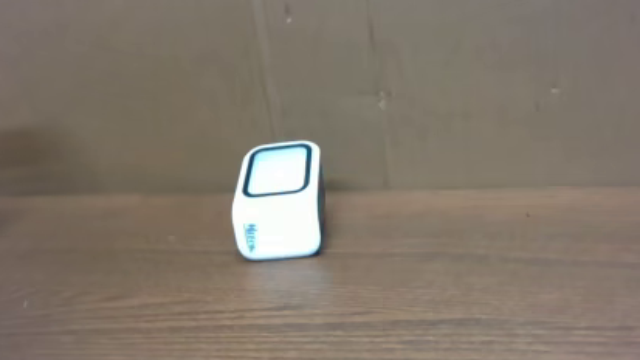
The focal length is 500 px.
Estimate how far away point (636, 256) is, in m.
0.437
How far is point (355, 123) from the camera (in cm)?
63.2
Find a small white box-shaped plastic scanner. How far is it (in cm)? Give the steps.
Location: (279, 185)
Endpoints: (234, 200), (323, 200)
Apparent span = 323 − 234 = 89 px
Physical span ≈ 9.2 cm
Depth = focal length × physical span ÷ apparent span = 500 × 9.2 ÷ 89 = 51.7 cm
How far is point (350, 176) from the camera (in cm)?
66.6
